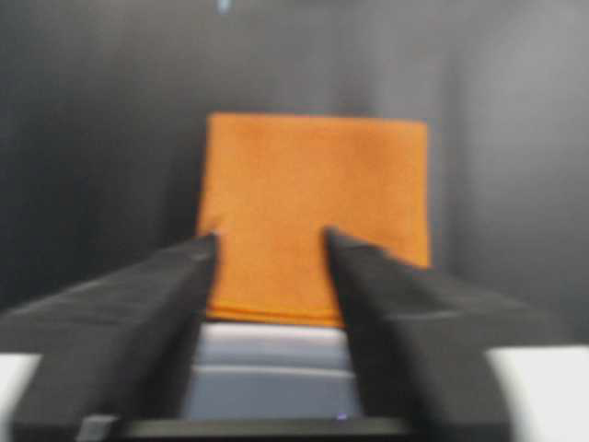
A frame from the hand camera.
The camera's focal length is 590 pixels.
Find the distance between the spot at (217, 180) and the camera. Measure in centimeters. It's about 40.9 cm away.
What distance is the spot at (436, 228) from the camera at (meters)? About 0.396 m from the camera.
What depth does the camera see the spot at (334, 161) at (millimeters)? 409 mm from the camera.
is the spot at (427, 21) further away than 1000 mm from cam Nope
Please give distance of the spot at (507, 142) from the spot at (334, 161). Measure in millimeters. They're about 127 mm apart.
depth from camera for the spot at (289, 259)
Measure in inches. Around 15.2 in.
